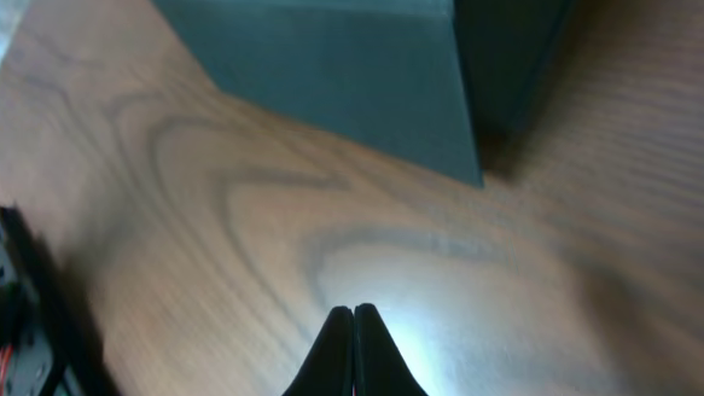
[request] So which is further, the spot at x=50, y=63 or the spot at x=15, y=1?
[reply] The spot at x=15, y=1, by depth.
[request] Which object, the spot at x=19, y=15 or the spot at x=158, y=263, has more distance to the camera?
[reply] I'd go with the spot at x=19, y=15.
[request] what's the gap in depth from the spot at x=429, y=185 to the spot at x=4, y=338
Measure in cm.
[reply] I'd say 13.4 cm.
[request] What depth does the camera see the spot at x=326, y=336 at in cm?
[reply] It's 7.8 cm away.
